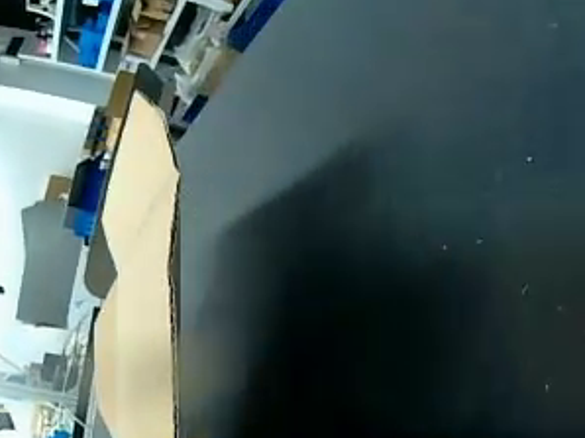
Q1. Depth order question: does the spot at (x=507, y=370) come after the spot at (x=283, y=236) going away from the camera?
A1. no

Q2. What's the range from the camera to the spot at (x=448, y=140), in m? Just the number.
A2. 0.150

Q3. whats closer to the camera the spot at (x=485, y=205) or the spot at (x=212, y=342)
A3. spot at (x=485, y=205)

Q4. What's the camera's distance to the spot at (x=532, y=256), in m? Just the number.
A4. 0.107

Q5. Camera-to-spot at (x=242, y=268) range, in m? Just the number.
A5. 0.278

